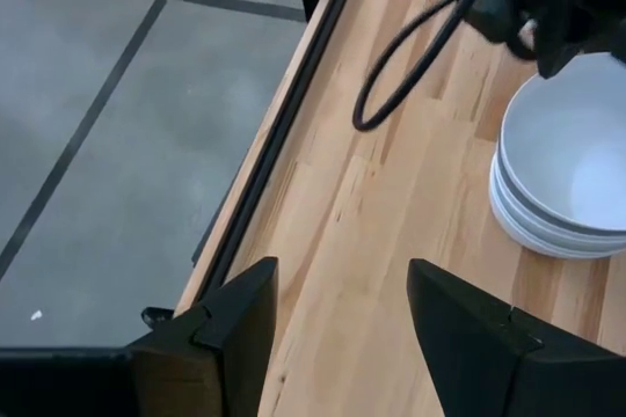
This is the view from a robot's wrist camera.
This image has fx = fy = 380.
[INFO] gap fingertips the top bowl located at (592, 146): 362 mm
